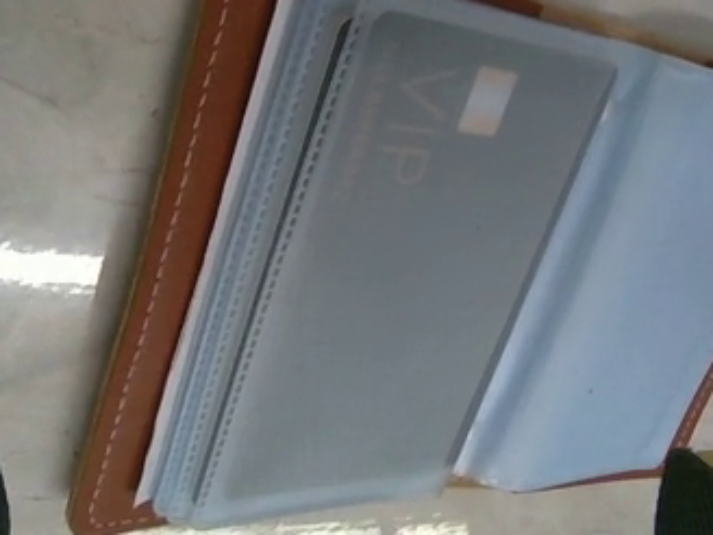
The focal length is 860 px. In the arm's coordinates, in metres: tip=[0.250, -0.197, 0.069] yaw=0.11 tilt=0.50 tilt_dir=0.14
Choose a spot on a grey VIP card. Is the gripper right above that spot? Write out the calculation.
Grey VIP card: at (451, 218)
Spot straight below the gripper: (183, 293)
Offset right in the picture ≈ 0.046 m
Offset up in the picture ≈ 0.003 m
Picture right, in the arm's axes = (cos(yaw), sin(yaw)) = (cos(0.11), sin(0.11)) = (0.994, 0.110)
Picture up, in the arm's axes = (-sin(yaw), cos(yaw)) = (-0.110, 0.994)
Move = offset right × picture right + offset up × picture up = 0.046 × (0.994, 0.110) + 0.003 × (-0.110, 0.994) = (0.045, 0.008) m
Target = tip + move = (0.250, -0.197) + (0.045, 0.008) = (0.295, -0.189) m
Distance to move = √(0.045² + 0.008²) = 0.046 m
Lined up (within 0.02 m)? 0.046 ≥ 0.02, so no
